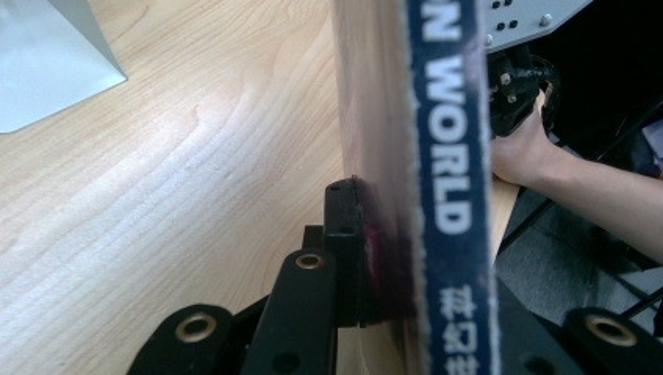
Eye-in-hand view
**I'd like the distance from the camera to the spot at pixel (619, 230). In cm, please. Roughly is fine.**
29 cm

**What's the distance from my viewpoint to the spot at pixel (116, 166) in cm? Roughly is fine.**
22 cm

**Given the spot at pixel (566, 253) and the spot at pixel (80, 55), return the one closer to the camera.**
The spot at pixel (80, 55)

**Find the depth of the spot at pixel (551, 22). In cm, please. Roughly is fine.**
19 cm

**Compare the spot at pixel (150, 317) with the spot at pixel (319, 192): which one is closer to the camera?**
The spot at pixel (150, 317)

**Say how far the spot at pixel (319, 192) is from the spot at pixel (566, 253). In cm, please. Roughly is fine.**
122 cm

